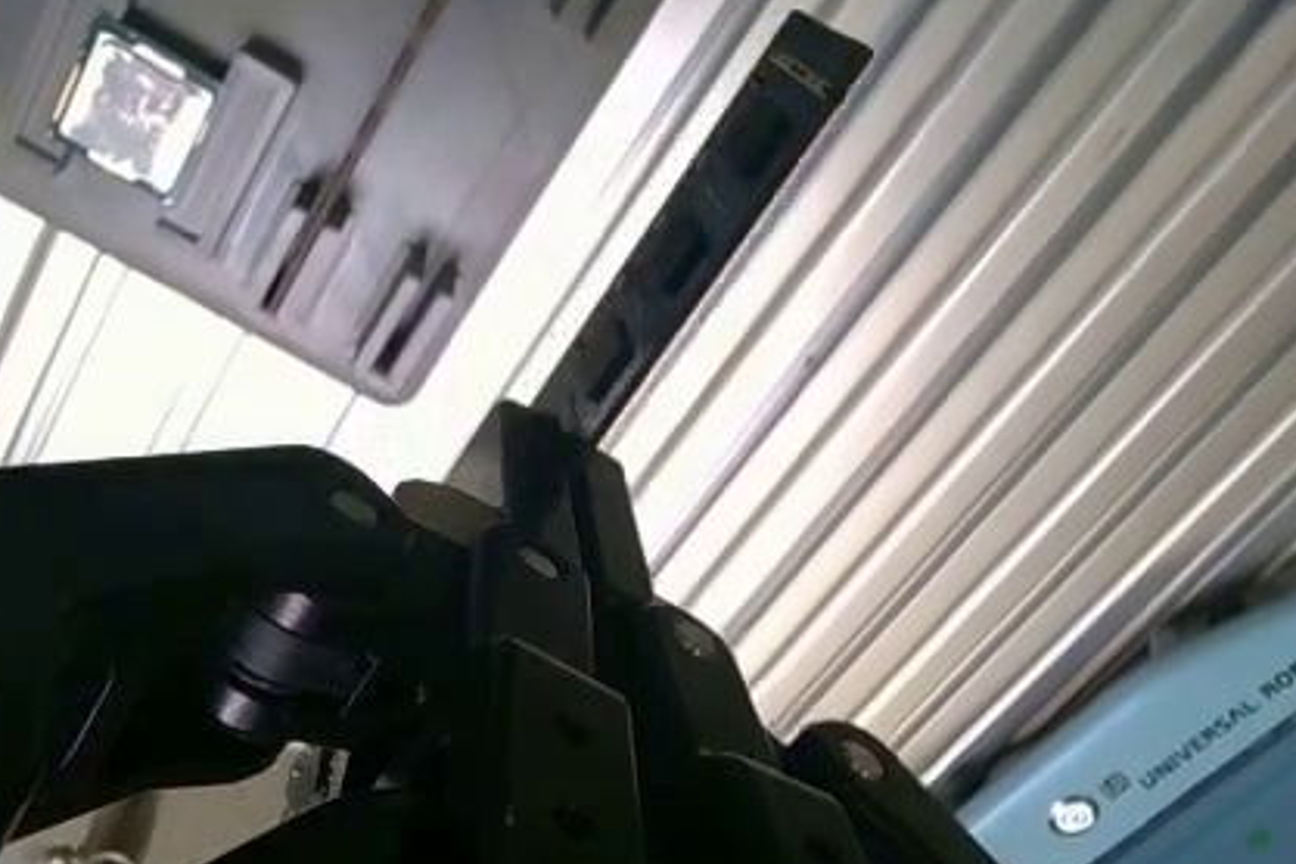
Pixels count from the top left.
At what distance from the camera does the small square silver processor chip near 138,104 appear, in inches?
12.8 in.
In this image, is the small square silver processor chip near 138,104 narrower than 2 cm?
No.
